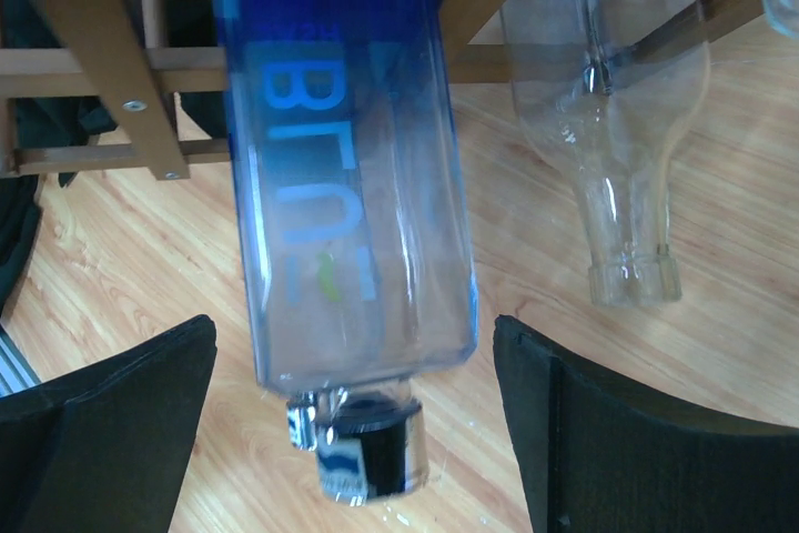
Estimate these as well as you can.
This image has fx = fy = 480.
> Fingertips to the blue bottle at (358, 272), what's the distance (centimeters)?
3.1 centimeters
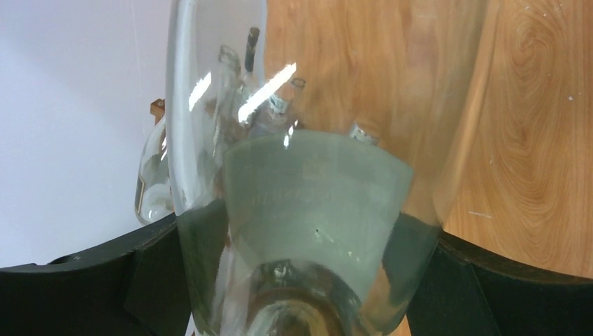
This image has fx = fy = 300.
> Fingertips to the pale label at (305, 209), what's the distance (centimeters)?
7.0 centimeters
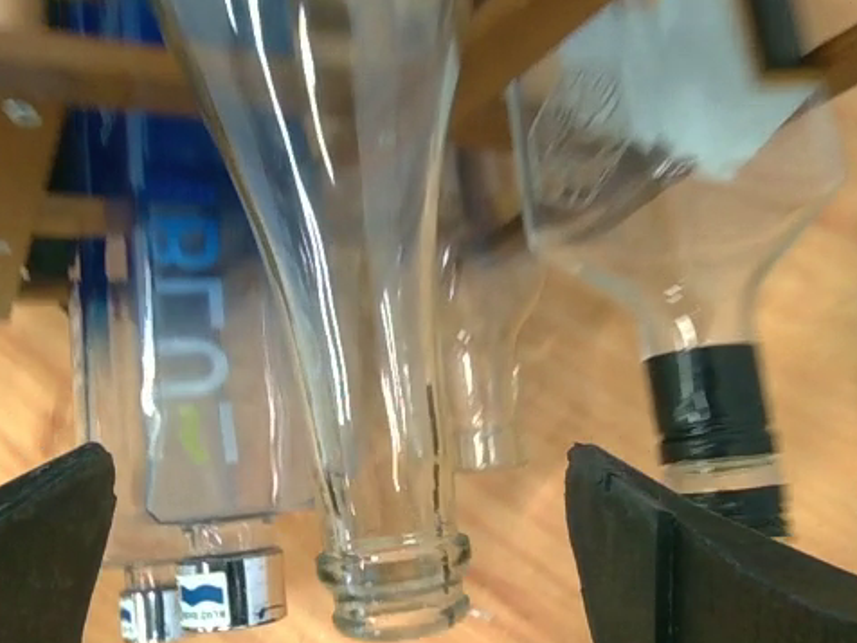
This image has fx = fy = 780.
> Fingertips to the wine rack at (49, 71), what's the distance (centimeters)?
11.9 centimeters
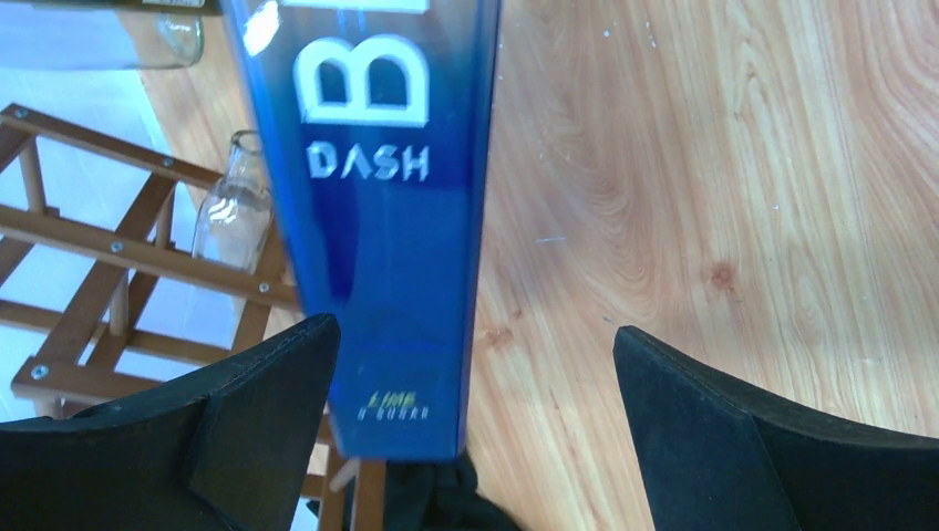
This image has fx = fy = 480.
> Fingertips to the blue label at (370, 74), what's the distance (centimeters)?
7.8 centimeters
